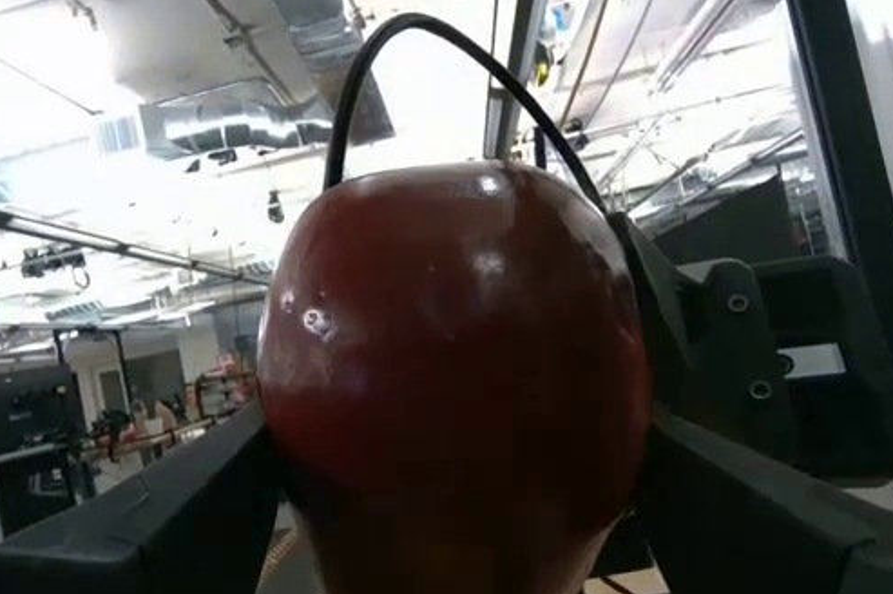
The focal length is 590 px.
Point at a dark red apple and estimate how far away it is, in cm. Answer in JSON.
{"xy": [455, 383], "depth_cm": 8.1}
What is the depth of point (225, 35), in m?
3.11
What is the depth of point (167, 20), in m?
2.91
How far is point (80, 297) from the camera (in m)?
4.80
